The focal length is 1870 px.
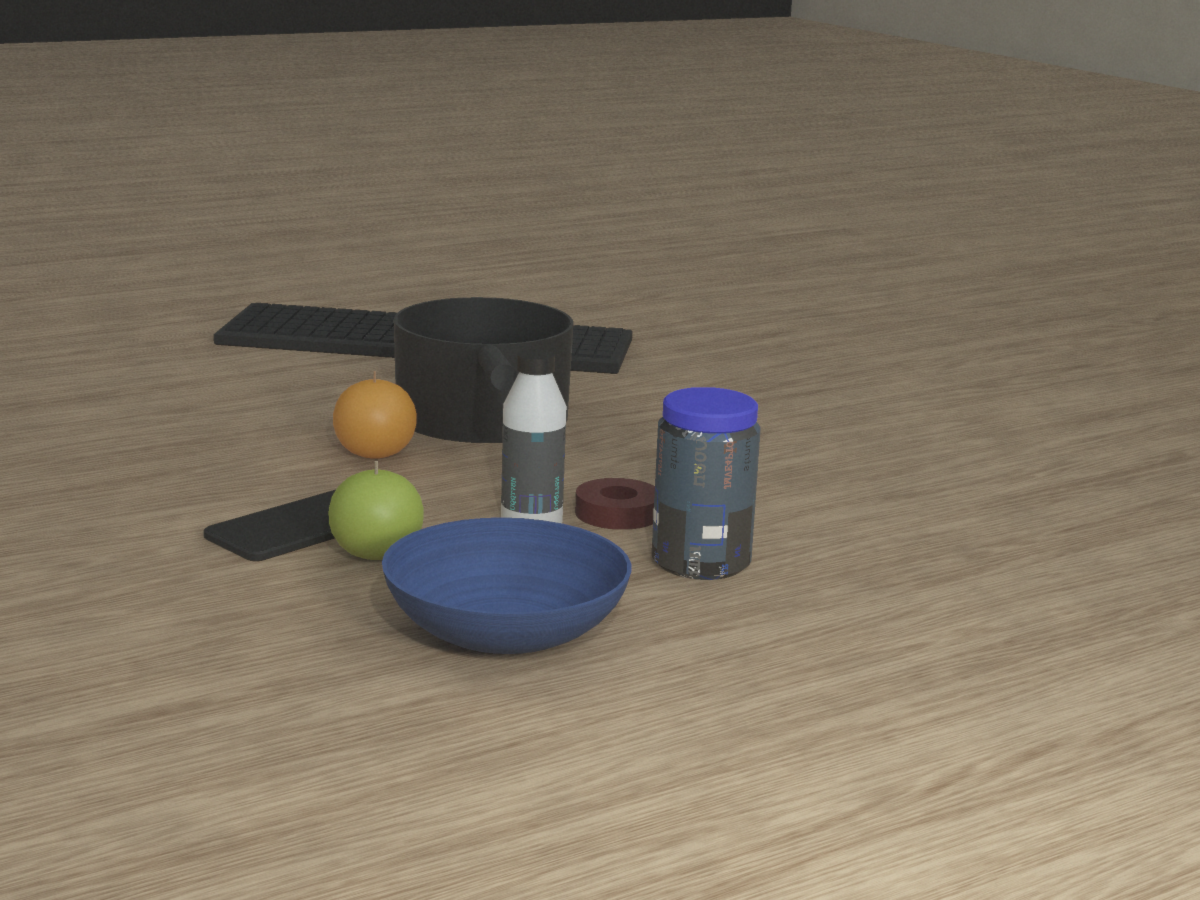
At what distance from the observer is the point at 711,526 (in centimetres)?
142.3

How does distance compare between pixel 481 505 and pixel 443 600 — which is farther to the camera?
pixel 481 505

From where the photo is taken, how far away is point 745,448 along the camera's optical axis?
4.636ft

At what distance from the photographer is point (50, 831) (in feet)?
3.492

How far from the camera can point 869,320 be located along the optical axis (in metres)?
2.195

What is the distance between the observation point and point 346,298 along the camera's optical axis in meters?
2.200

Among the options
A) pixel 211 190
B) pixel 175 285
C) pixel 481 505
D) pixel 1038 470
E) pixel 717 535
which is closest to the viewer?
pixel 717 535

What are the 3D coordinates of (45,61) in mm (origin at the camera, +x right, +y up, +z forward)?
(-1164, 816, 3935)

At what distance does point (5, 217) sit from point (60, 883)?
169.6 centimetres

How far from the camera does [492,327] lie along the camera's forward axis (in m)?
1.861

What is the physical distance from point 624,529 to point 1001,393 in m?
0.576

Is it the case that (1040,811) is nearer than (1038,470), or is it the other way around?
(1040,811)

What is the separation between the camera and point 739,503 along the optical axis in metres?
1.426

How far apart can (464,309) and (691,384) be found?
0.822 ft

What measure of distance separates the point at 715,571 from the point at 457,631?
0.255 metres

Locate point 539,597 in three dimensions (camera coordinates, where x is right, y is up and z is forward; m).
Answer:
(-0.045, -0.109, 1.384)

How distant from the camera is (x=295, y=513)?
59.89 inches
